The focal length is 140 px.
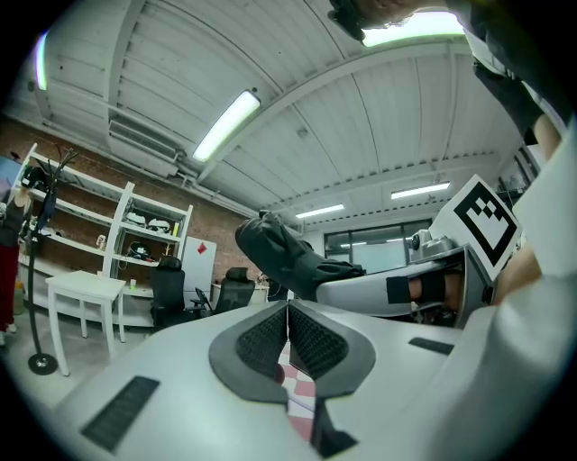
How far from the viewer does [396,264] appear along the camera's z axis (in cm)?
337.0

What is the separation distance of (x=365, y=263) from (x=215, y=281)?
420.7 cm

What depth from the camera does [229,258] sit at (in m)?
3.040

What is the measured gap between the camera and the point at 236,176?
255.3cm

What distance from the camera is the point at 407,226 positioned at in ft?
11.306

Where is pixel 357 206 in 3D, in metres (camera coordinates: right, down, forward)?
(1.922, -0.718, 3.548)

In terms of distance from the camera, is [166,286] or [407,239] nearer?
[166,286]

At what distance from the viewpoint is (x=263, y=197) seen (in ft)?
11.025

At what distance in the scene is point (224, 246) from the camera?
2.990 m

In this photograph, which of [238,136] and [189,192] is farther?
[189,192]

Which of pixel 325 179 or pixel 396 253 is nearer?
pixel 325 179

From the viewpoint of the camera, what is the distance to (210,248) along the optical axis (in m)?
2.144

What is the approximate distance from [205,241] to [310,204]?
8.813 feet

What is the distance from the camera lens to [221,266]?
283.5 cm

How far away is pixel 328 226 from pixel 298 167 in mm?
2801

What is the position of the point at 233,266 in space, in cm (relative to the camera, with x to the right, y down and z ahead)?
(-132.6, 82.2, 310.2)

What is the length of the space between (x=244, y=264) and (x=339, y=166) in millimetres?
3086
